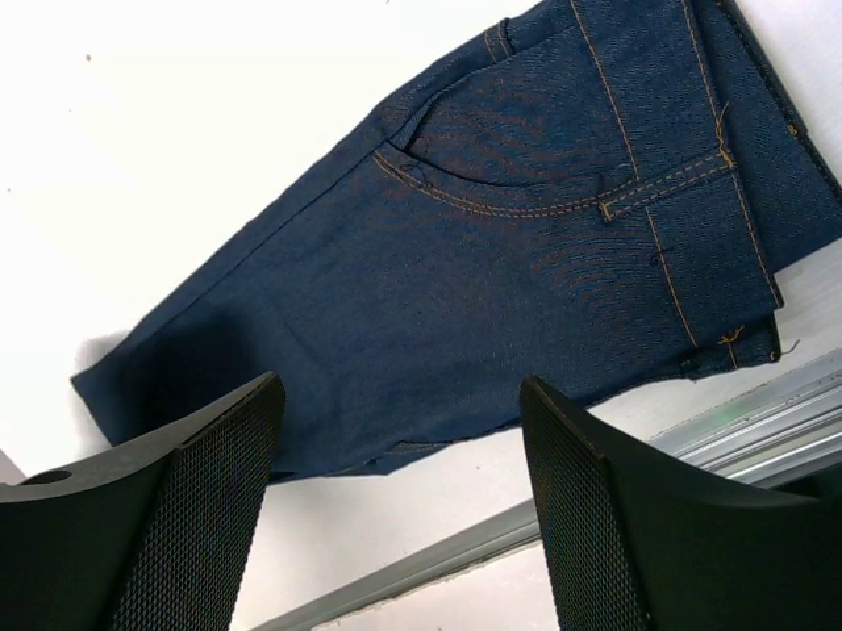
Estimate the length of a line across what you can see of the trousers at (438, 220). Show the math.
True size ≈ 21.7 cm
Opposite edges: (400, 89), (499, 431)
Size in the image = √((499 - 400)² + (431 - 89)²) = 356 px
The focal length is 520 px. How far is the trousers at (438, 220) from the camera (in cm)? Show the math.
Depth = focal length × true size / size in the image = 520 × 21.7 / 356 = 31.7 cm
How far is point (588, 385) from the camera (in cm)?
28.5
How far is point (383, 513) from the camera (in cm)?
46.4
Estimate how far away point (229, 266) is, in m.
0.400
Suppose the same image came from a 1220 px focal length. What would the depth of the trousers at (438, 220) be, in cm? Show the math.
Depth = focal length × true size / size in the image = 1220 × 21.7 / 356 = 74.4 cm
